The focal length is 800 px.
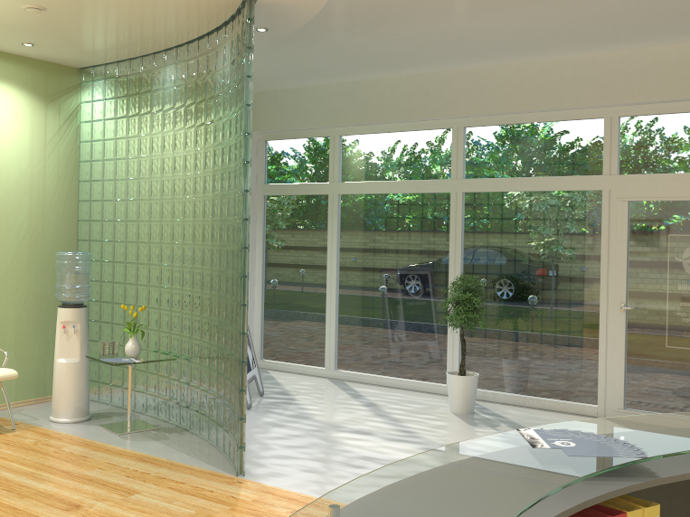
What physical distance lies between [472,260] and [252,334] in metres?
3.21

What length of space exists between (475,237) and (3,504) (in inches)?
208

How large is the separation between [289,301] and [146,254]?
287 centimetres

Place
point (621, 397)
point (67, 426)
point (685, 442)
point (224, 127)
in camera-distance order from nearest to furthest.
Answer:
point (685, 442) < point (224, 127) < point (67, 426) < point (621, 397)

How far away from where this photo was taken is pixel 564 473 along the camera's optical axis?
194 centimetres

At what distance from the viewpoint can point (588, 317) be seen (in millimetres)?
7855

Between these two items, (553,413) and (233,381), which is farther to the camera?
(553,413)

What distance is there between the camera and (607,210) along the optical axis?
772 centimetres

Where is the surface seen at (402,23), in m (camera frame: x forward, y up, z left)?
(6.72, 1.98, -0.49)

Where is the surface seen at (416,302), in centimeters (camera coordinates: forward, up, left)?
(896, -49, -80)

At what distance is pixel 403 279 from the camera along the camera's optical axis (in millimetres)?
9051

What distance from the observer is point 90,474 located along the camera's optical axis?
561 cm

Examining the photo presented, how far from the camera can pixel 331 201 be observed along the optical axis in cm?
959

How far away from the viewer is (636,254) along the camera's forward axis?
7.59m

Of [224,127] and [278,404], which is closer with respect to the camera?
[224,127]

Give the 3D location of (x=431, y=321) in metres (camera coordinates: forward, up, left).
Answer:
(8.85, -0.69, -0.96)

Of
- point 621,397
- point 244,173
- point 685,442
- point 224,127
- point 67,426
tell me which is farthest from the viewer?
point 621,397

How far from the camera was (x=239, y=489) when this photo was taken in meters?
5.37

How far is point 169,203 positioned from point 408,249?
2963mm

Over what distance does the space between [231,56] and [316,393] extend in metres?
3.99

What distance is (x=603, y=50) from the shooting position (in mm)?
7493

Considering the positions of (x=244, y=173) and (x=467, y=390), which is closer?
(x=244, y=173)

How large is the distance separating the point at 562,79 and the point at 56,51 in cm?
482
